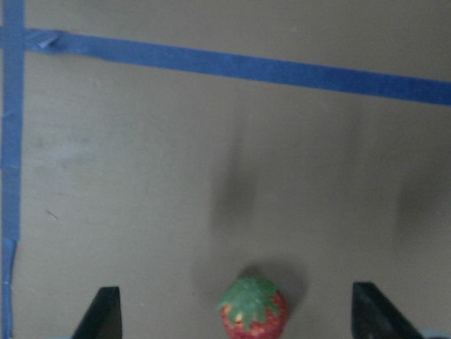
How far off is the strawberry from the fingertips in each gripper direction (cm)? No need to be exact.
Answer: 1 cm to the right, then 1 cm down, then 1 cm forward
